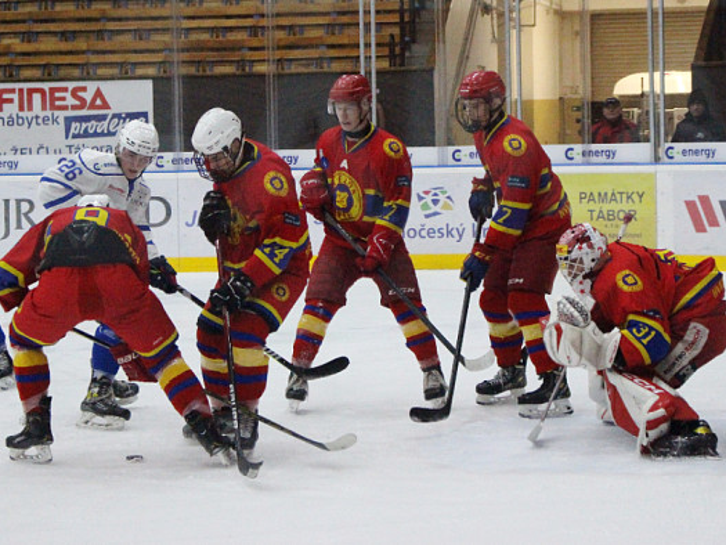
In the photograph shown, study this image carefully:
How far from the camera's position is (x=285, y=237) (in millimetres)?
7428

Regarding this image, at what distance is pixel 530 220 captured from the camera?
861 cm

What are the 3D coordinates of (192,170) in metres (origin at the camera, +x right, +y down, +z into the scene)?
(-1.17, -0.70, 17.02)

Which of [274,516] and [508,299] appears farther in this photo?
[508,299]

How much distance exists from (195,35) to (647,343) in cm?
1203

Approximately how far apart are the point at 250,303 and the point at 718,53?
10096 millimetres

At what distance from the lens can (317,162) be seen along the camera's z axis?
9.19m

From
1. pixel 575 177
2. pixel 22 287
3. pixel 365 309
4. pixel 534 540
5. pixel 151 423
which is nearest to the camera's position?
pixel 534 540

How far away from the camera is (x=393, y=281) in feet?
29.1

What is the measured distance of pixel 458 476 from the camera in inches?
270

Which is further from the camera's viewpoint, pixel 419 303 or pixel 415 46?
pixel 415 46

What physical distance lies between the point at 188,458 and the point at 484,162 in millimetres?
1864

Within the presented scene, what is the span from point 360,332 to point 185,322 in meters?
1.25

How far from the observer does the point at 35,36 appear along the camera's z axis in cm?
1914

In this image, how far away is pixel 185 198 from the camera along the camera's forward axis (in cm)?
1679

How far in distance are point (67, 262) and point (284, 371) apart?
375 centimetres

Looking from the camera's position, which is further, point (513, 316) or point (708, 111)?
point (708, 111)

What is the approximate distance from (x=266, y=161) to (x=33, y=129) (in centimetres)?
1117

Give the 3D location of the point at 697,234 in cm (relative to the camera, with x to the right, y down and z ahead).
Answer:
(209, -24, 1556)

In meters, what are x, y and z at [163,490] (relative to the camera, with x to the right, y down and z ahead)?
(-0.53, 0.58, 6.63)

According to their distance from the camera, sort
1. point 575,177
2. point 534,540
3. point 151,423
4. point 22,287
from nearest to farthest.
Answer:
1. point 534,540
2. point 22,287
3. point 151,423
4. point 575,177

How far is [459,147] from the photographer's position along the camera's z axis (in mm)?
17616

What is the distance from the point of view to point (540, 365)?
849 centimetres
